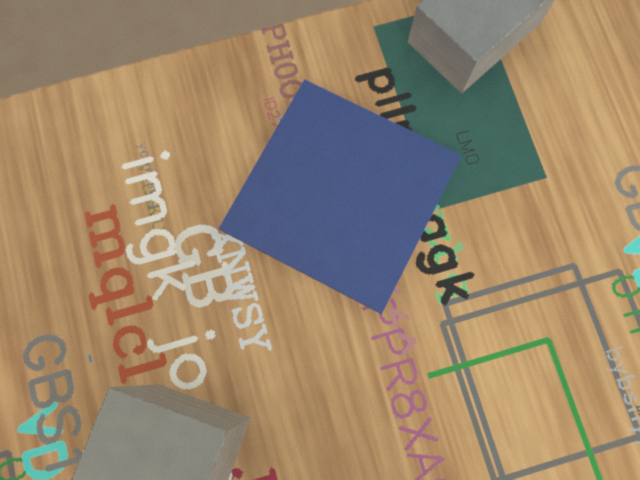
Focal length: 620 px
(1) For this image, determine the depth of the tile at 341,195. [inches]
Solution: 10.6 in
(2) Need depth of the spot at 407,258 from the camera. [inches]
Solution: 10.3 in
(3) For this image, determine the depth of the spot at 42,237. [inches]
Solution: 10.5 in
